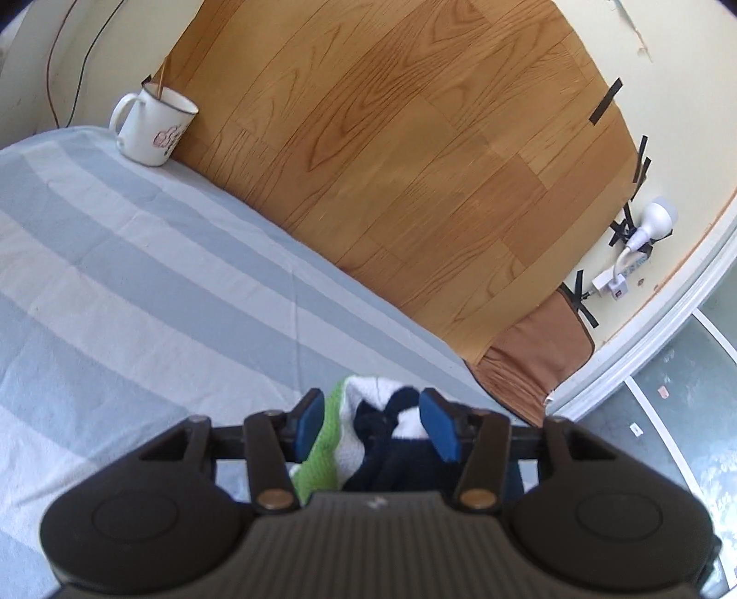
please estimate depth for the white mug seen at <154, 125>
29.1 centimeters
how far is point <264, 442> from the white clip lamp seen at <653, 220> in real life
77.6 centimeters
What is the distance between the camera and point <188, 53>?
30.1 centimeters
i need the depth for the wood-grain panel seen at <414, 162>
45.5 centimeters
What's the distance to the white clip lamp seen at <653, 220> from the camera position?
51.4 centimeters
